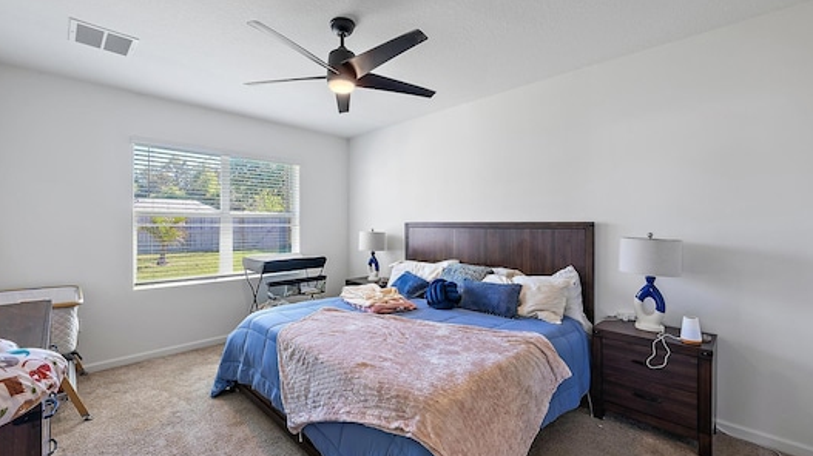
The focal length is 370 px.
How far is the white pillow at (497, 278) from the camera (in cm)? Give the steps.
Opposite edges: (483, 278), (512, 281)
True size ≈ 24.4 cm
Apparent size = √((512 − 483)² + (281 − 278)²) = 29 px
Depth = focal length × true size / apparent size = 370 × 24.4 / 29 = 311.3 cm
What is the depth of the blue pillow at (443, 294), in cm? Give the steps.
Opposite edges: (424, 294), (460, 294)
True size ≈ 29.7 cm
Apparent size = 460 − 424 = 36 px
Depth = focal length × true size / apparent size = 370 × 29.7 / 36 = 305.2 cm
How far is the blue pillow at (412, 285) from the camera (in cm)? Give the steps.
Opposite edges: (395, 279), (425, 293)
True size ≈ 30.7 cm
Apparent size = √((425 − 395)² + (293 − 279)²) = 33 px
Depth = focal length × true size / apparent size = 370 × 30.7 / 33 = 344.2 cm
